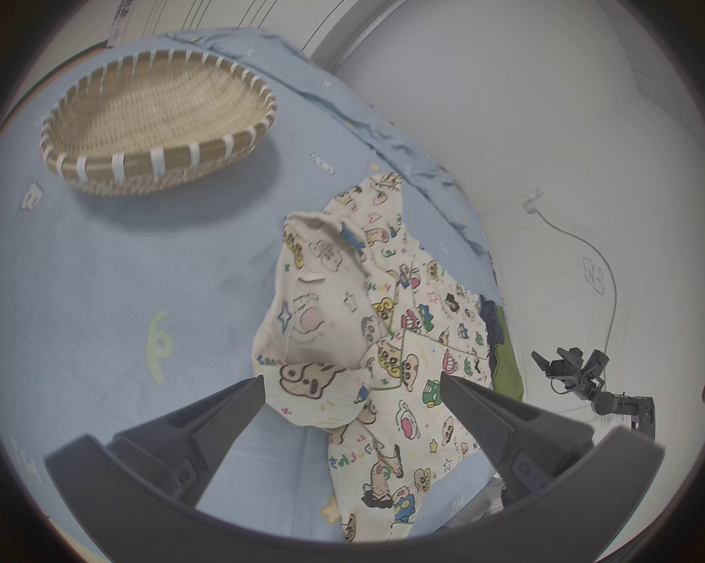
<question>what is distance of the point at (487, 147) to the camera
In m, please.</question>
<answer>1.207 metres</answer>
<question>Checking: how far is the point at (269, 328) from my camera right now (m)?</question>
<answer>0.133 metres</answer>
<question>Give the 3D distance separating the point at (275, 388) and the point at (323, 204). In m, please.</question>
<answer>0.244 metres</answer>
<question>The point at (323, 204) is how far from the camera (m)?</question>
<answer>0.274 metres</answer>
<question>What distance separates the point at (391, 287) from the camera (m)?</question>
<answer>0.263 metres</answer>
